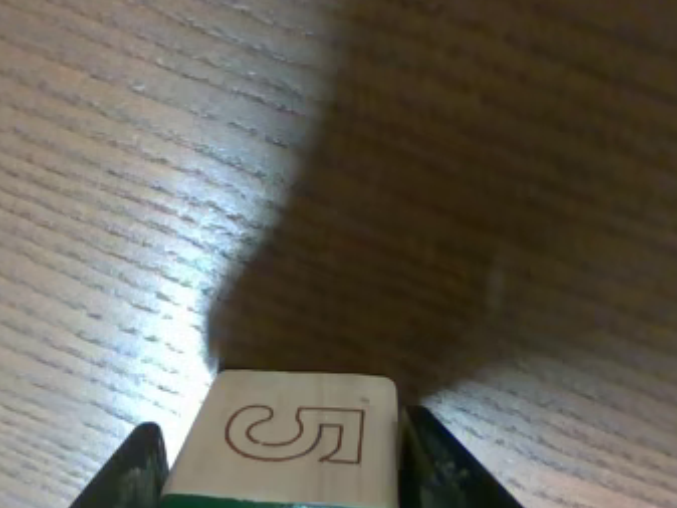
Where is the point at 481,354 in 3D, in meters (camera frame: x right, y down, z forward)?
(0.021, 0.015, 0.103)

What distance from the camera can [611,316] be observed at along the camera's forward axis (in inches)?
3.90

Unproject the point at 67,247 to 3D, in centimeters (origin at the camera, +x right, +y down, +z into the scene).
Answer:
(-4.5, -0.1, 10.4)

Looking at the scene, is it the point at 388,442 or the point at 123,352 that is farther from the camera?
the point at 123,352

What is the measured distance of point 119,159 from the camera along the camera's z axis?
9.8cm

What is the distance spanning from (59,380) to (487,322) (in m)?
0.075

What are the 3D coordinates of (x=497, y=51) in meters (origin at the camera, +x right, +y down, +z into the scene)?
(0.021, -0.027, 0.088)

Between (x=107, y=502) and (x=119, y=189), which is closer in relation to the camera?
(x=107, y=502)

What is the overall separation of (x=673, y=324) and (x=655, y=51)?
0.039 metres

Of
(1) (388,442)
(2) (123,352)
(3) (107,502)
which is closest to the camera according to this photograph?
(3) (107,502)

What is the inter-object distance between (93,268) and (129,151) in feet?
0.070

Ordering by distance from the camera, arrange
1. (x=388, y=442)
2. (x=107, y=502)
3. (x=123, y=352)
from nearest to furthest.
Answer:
(x=107, y=502) < (x=388, y=442) < (x=123, y=352)

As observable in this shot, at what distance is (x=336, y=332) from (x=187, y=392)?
2.9 cm

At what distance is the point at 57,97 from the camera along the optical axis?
96mm

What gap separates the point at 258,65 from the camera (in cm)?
9.1

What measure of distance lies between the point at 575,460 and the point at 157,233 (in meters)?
0.075

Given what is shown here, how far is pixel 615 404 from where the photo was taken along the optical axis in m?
0.104

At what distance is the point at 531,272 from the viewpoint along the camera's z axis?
9.8cm

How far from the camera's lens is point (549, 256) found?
0.097 meters

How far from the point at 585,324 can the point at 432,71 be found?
43 millimetres

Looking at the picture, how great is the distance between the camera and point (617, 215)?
94mm

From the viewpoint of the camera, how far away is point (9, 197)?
102 millimetres
